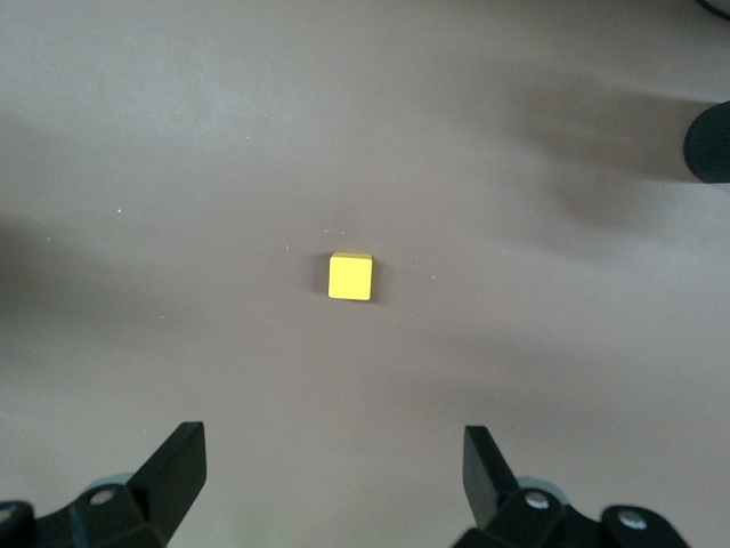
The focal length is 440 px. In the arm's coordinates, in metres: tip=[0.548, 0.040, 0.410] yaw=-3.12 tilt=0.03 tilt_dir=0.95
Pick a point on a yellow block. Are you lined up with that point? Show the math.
Yellow block: pixel (350, 268)
Going straight down, the gripper lands at: (361, 282)
Gap right in the picture ≈ -0.013 m
Gap up in the picture ≈ 0.016 m
Picture right, in the arm's axes = (cos(yaw), sin(yaw)) = (cos(-3.12), sin(-3.12)) = (-1.000, -0.022)
Picture up, in the arm's axes = (-sin(yaw), cos(yaw)) = (0.022, -1.000)
Move = gap right * picture right + gap up * picture up = -0.013 * (-1.000, -0.022) + 0.016 * (0.022, -1.000) = (0.013, -0.016) m
Target = tip + move = (0.548, 0.040) + (0.013, -0.016) = (0.561, 0.024) m
Length of the move = sqrt(0.013^2 + (-0.016)^2) = 0.021 m
Lined up (within 0.02 m)? 0.021 >= 0.02, so no
